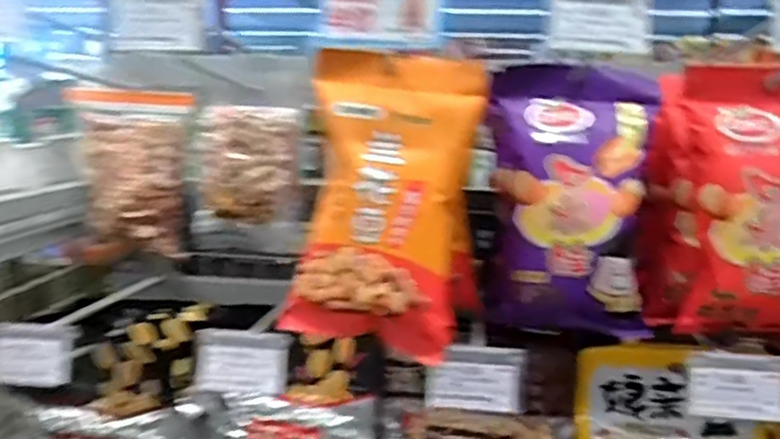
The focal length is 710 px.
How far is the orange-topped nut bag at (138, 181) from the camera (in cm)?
70.1
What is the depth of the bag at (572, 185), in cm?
53.6
